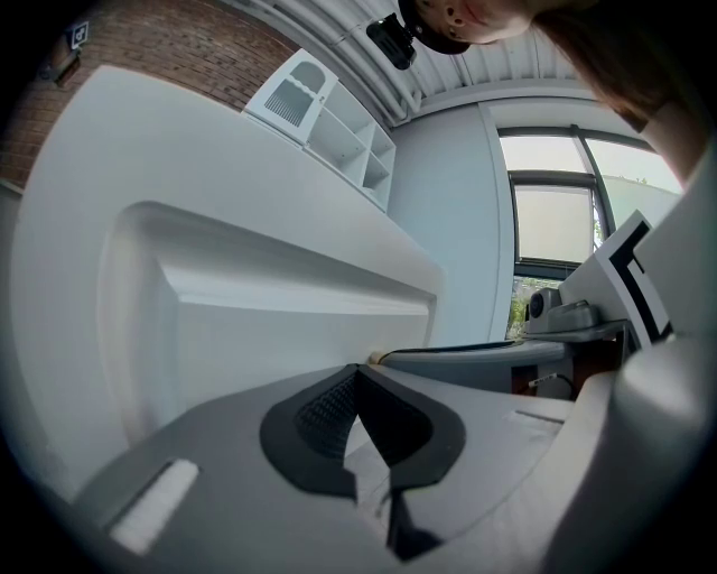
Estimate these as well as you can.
Is pixel (495, 224) set back farther from the camera than pixel (453, 168)?
no
Please tell me the depth of pixel (416, 229) as seen from the camera. Roughly is fine.
1324 mm
How far is pixel (452, 210) from where the picture was taken? Roughly is fine.
1165 mm
Of pixel (240, 341) and pixel (419, 163), which lies nearer to the camera?
pixel (240, 341)
Estimate the true distance between pixel (453, 168) and pixel (452, 210). Roughly is fine.
434 mm
